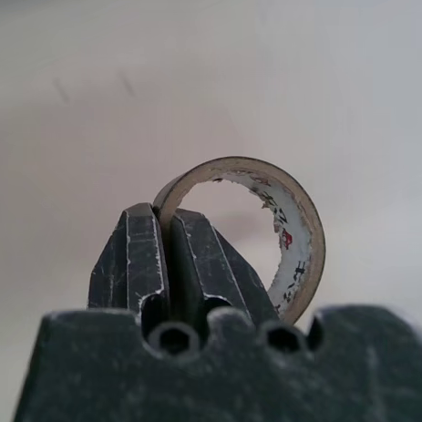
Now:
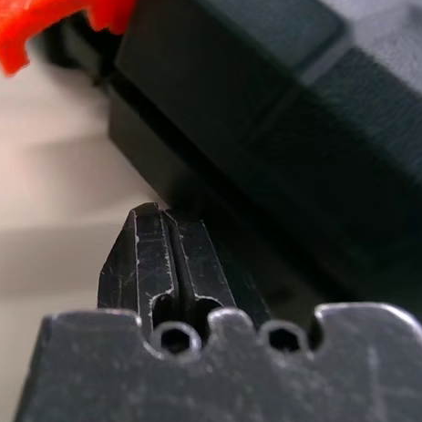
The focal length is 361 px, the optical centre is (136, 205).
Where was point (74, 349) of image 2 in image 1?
on the gripper
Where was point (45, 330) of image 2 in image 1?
on the gripper
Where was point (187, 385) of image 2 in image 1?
on the gripper
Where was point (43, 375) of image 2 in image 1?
on the gripper
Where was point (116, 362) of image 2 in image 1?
on the gripper
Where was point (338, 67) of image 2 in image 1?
out of view
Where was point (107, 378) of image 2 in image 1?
on the gripper
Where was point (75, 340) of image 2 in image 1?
on the gripper
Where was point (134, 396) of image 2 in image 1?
on the gripper
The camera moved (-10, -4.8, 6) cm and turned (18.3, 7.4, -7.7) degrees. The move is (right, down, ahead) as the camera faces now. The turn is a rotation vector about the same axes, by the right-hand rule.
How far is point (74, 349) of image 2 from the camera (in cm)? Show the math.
Match in image 1: it moves with the camera, so can't triangulate
Depth by eye ≈ 4.9 cm
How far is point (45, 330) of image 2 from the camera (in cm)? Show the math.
Match in image 1: it moves with the camera, so can't triangulate
Depth by eye ≈ 5.2 cm
